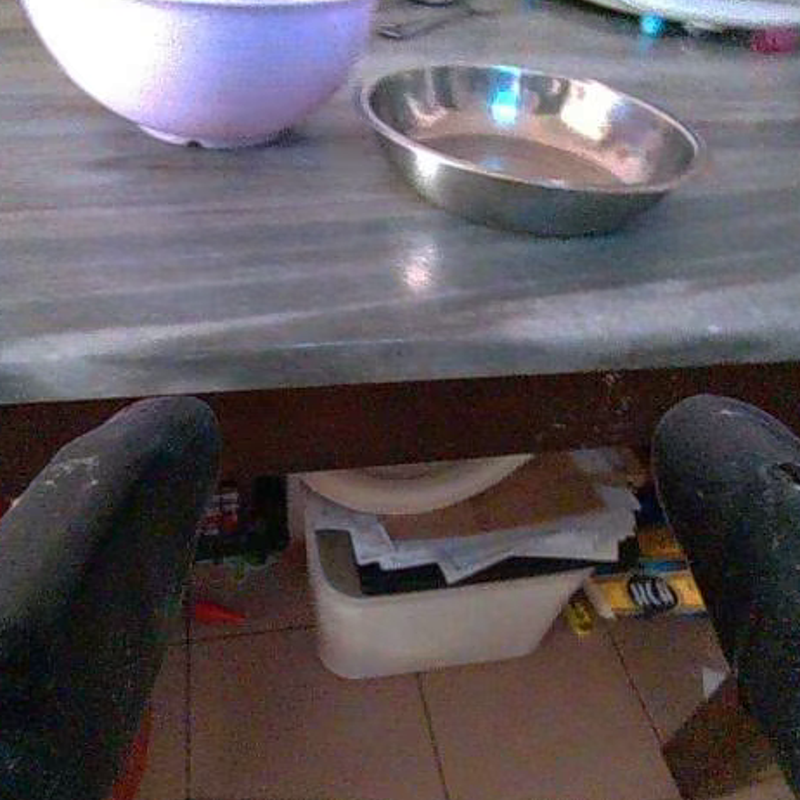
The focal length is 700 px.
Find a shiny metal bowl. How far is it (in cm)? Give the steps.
Location: (506, 146)
Edge pixels: (373, 125), (684, 176)
Span in the image = √((684 − 373)² + (176 − 125)²) = 315 px
True span ≈ 12.6 cm
Distance from the camera = focal length × true span / span in the image = 700 × 12.6 / 315 = 28.0 cm
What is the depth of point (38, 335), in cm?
19.6
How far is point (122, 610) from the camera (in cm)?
6.9
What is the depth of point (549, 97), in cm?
32.4
